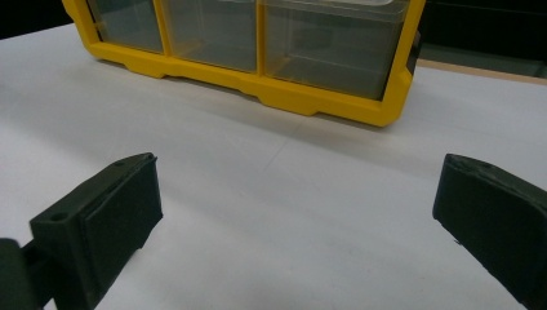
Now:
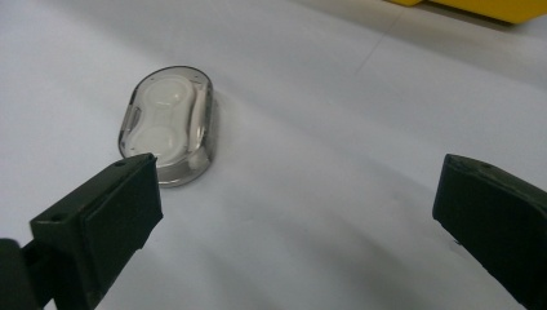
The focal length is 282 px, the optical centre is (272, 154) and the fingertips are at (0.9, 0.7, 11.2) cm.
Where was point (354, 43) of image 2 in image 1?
[265, 145]
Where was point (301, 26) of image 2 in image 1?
[224, 134]
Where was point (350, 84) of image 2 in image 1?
[260, 178]
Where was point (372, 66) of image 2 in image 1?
[278, 162]
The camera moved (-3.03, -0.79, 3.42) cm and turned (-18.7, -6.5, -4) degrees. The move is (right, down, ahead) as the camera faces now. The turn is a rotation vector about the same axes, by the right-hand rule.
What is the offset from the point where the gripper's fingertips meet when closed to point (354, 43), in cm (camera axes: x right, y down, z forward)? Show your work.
Same point in image 1: (265, 145)
Lens distortion: small
With the camera's turn undone = (265, 145) rotated by (18.7, 6.5, 4) degrees = (302, 49)
Shift in x = 302 - 354 = -52 px
Pixels from centre = 302 - 272 = 30 px
Depth = (focal length * move right - pixels from centre * move ahead) / shift = (282 * (-3.03) - 30 * 3.42) / (-52) = (-854.46 - 102.6) / (-52) = -957.06 / (-52) = 18.4 cm
Right of the camera = (x - centre x) * depth / focal length = (354 - 272) * 18.4 / 282 = 5.4 cm
Down from the camera = (y - centre y) * depth / focal length = (43 - 154) * 18.4 / 282 = -7.2 cm
From the fingertips = (right, down, depth) - fingertips = (5.4, -7.2, 18.4) - (0.9, 0.7, 11.2) = (4.5, -7.9, 7.2) cm
Would closing now pinch that exact spot? no
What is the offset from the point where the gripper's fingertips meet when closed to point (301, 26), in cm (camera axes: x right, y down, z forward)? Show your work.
Same point in image 1: (224, 134)
Lens distortion: small
With the camera's turn undone = (224, 134) rotated by (18.7, 6.5, 4) degrees = (259, 34)
Shift in x = 259 - 301 = -42 px
Pixels from centre = 259 - 272 = -13 px
Depth = (focal length * move right - pixels from centre * move ahead) / shift = (282 * (-3.03) - (-13) * 3.42) / (-42) = (-854.46 - (-44.46)) / (-42) = -810 / (-42) = 19.3 cm
Right of the camera = (x - centre x) * depth / focal length = (301 - 272) * 19.3 / 282 = 2.0 cm
Down from the camera = (y - centre y) * depth / focal length = (26 - 154) * 19.3 / 282 = -8.8 cm
From the fingertips = (right, down, depth) - fingertips = (2.0, -8.8, 19.3) - (0.9, 0.7, 11.2) = (1.1, -9.5, 8.1) cm
Would closing now pinch that exact spot? no
